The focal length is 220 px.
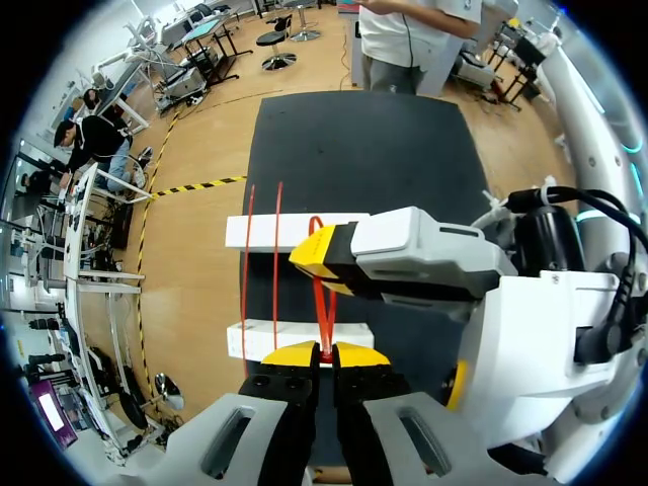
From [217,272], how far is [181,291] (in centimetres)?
37.2

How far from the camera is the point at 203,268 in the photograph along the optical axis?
1291mm

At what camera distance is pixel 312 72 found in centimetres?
149.3

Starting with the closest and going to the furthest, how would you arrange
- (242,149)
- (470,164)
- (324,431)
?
1. (324,431)
2. (470,164)
3. (242,149)

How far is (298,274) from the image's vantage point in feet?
1.587

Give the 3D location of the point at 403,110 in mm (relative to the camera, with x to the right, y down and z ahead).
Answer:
(230, -432, 533)

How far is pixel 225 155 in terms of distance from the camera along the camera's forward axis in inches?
55.26

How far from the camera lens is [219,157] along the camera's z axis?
1407 millimetres

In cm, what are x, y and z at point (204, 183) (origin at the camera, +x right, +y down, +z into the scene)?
(-95.4, -50.8, 138.5)

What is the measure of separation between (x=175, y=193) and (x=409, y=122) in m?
1.743

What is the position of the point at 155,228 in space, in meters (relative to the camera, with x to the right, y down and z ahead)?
(-1.472, -0.186, 1.376)

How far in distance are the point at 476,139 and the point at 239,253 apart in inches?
81.41

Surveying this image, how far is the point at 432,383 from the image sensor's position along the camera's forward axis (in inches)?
16.85

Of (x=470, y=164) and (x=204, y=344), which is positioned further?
(x=204, y=344)

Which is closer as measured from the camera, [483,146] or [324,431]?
[324,431]

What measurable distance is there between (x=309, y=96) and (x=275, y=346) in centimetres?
69.7

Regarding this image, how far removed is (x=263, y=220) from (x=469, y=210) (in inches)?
20.16

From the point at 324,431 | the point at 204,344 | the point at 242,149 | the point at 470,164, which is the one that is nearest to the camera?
the point at 324,431

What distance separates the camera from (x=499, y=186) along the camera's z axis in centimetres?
127.1

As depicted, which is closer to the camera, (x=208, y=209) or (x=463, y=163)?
(x=463, y=163)

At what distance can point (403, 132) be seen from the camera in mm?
522

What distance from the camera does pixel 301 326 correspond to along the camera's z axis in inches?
17.04

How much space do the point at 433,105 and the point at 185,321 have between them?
1.862 m
